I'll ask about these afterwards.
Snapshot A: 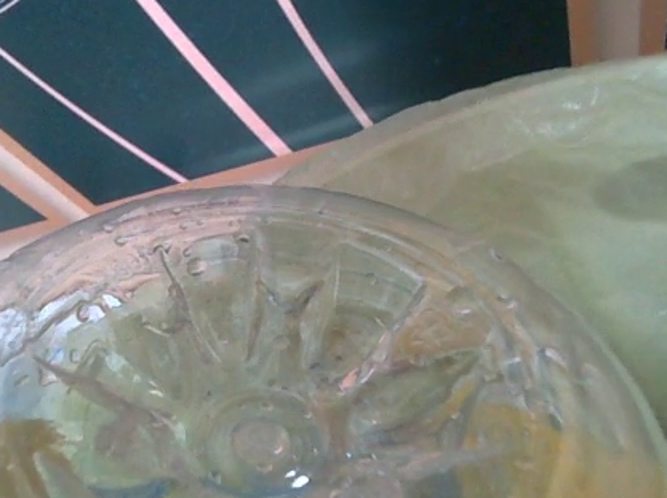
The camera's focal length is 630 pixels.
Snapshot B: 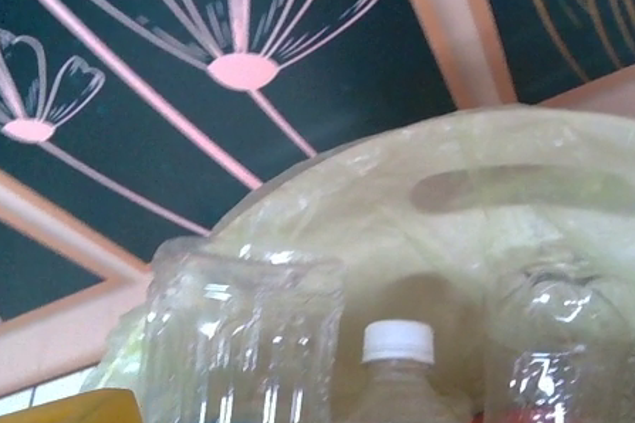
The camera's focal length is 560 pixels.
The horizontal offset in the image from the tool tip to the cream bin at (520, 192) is 53 mm to the right.
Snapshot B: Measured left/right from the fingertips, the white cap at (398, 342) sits 5 mm to the right.
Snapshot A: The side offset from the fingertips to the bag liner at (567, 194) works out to 67 mm to the right.
